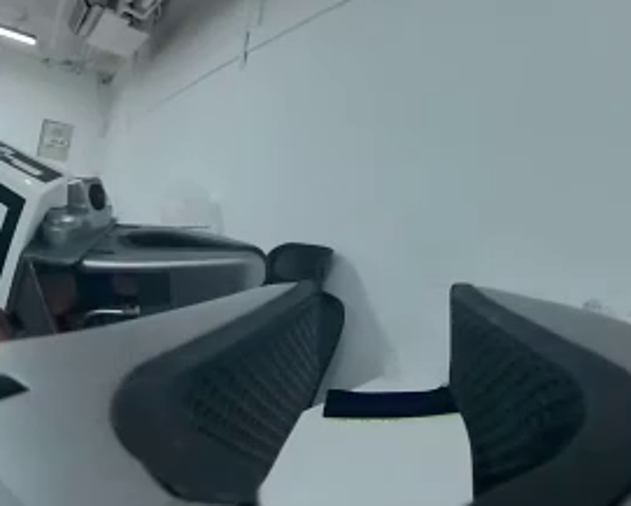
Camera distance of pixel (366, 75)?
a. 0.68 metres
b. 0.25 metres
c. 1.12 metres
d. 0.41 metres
c. 1.12 metres
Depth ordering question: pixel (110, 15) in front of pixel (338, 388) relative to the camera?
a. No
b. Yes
a. No
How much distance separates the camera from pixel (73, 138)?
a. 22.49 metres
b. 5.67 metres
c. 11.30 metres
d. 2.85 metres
b. 5.67 metres
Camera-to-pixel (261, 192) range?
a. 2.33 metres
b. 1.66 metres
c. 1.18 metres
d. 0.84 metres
b. 1.66 metres
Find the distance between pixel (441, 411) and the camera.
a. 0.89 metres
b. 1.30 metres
a. 0.89 metres
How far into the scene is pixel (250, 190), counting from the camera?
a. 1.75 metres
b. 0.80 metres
a. 1.75 metres
